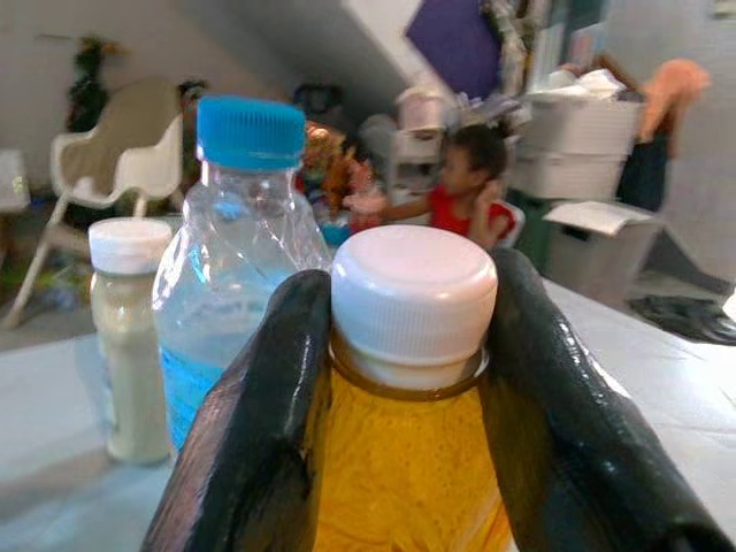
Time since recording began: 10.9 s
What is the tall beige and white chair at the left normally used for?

It is normally used for seating a small child, such as at mealtimes.

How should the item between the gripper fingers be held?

Upright, with a gentle but firm grip.

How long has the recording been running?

The recording has been running for 10.9 seconds.

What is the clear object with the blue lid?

It is a clear plastic bottle.

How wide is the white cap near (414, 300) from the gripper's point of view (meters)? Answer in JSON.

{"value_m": 0.027}

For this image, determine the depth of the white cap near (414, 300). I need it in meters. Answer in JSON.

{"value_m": 0.071}

